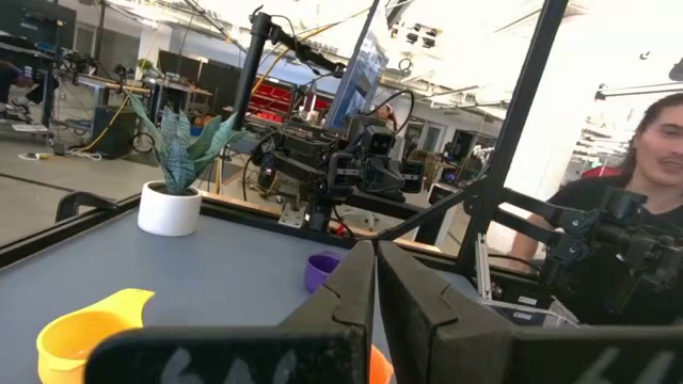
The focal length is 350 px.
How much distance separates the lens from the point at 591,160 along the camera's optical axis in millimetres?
4289

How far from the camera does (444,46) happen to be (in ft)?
15.024

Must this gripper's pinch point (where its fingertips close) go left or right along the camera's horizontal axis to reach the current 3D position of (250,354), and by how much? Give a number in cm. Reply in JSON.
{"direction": "left", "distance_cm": 2.0}

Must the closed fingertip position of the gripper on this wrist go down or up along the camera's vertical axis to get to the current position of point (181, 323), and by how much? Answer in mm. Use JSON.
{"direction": "down", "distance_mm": 130}

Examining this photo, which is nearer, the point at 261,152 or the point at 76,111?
the point at 261,152

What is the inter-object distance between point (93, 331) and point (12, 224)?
2.651 meters

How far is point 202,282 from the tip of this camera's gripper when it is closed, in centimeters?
45.5

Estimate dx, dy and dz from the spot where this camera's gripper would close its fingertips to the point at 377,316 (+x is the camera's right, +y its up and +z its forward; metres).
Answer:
(0.039, -0.162, 0.409)

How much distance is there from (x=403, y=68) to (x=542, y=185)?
2317 mm

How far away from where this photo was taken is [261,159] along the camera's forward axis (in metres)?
0.905

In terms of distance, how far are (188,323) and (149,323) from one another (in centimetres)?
4.0

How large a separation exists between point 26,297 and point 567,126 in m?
4.375

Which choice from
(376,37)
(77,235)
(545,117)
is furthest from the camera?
(545,117)

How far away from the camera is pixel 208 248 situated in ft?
1.983

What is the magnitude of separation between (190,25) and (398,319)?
5.451m

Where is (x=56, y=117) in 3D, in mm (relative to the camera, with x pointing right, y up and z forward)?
(-3470, 938, 4114)

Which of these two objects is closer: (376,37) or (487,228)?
(487,228)

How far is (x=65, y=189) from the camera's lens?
290.9cm

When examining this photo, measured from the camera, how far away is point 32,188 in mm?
2782

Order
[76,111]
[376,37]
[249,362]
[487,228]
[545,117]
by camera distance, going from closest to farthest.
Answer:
[249,362]
[487,228]
[376,37]
[545,117]
[76,111]

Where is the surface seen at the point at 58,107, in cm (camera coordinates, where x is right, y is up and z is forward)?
(-346.9, 107.4, 414.4)

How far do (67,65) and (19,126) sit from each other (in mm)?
891

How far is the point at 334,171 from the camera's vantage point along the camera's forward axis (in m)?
0.661

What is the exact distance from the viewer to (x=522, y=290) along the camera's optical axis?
2.751 feet

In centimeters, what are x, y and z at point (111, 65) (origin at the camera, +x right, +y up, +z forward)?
(-305.1, 170.6, 448.2)

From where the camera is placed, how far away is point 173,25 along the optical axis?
179.46 inches

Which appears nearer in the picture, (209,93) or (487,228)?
(487,228)
